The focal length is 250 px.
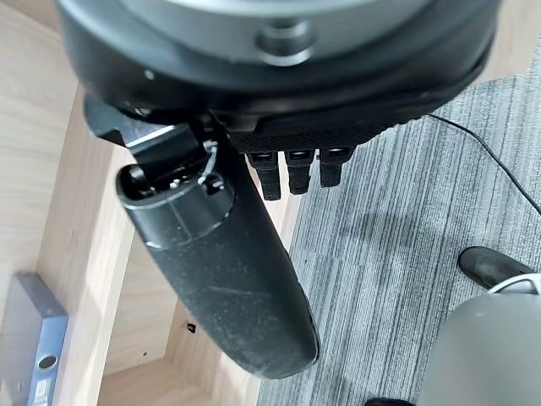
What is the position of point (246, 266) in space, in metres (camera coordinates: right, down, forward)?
(-0.006, 0.015, 0.073)

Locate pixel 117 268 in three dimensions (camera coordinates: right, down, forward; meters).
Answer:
(-0.214, 0.080, 0.368)

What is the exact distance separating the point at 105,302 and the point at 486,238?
663 mm

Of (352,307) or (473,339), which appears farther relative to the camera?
(352,307)

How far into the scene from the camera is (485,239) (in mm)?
491

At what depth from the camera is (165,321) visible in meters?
0.76

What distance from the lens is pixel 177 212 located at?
0.06 m

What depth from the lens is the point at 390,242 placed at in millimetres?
585

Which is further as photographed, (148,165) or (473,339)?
(473,339)

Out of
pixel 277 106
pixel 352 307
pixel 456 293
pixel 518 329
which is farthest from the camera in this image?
pixel 352 307

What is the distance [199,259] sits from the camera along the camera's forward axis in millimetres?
68

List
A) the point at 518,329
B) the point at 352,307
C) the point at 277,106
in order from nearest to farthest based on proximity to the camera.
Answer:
1. the point at 277,106
2. the point at 518,329
3. the point at 352,307

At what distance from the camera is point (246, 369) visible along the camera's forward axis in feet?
0.30

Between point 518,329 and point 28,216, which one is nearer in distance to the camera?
point 518,329

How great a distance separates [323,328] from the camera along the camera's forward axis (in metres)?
0.65

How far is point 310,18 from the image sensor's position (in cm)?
4.3

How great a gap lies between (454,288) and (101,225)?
648 millimetres

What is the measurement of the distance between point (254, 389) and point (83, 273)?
517mm

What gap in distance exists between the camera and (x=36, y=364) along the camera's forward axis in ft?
1.30

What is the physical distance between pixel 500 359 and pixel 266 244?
14.9 cm

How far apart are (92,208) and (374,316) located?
60.2 centimetres

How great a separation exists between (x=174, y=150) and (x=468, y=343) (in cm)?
19.0

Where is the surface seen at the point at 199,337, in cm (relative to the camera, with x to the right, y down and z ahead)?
(-19.4, 35.8, 73.4)
